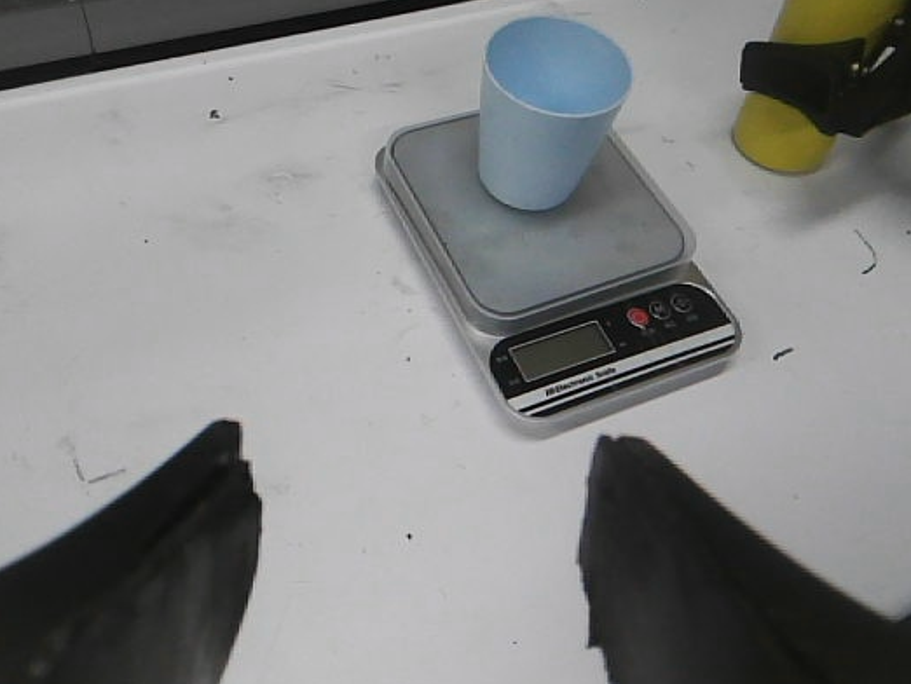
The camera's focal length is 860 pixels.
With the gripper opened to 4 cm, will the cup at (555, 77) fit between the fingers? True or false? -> False.
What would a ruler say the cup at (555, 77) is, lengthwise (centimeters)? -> 10.0
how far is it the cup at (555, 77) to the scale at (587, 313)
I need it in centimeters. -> 12.6
